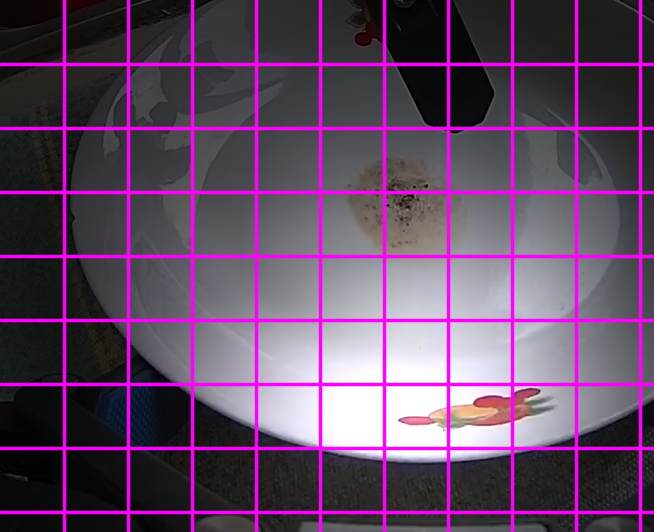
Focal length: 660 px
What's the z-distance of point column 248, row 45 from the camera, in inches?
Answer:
The depth is 7.5 inches.
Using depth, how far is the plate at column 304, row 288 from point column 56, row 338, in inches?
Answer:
That's roughly 2.8 inches.
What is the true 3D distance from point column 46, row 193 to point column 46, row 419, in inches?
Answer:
Close to 5.5 inches.
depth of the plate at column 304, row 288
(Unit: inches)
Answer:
Estimated at 6.2 inches.
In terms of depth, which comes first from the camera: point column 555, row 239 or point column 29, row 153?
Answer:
Point column 555, row 239 is nearer the lens.
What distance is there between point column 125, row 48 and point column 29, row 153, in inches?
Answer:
Close to 2.9 inches.
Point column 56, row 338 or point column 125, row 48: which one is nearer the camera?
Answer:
Point column 56, row 338 is closer.
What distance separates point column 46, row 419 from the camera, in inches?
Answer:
3.2 inches or so.
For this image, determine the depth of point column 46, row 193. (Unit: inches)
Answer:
About 8.0 inches from the camera.
